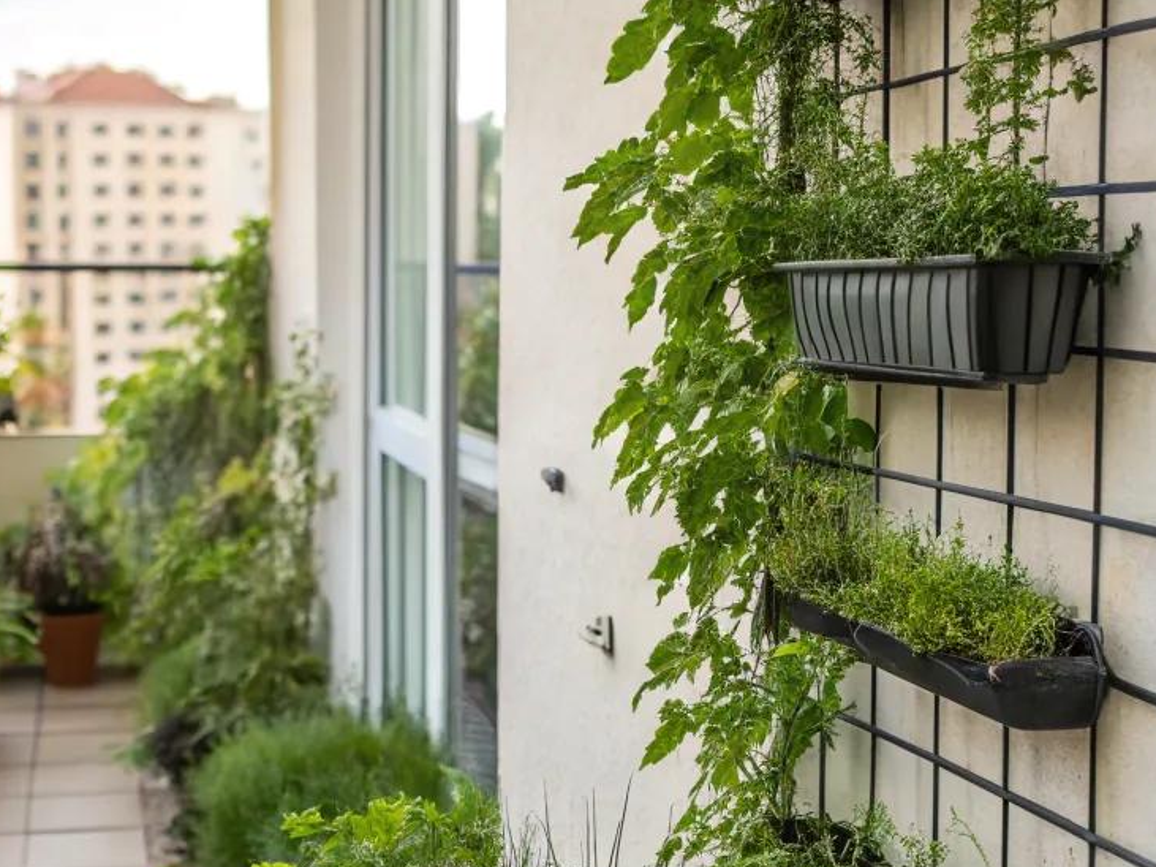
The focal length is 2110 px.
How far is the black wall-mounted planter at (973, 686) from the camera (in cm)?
157.2
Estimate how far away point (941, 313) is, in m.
1.536
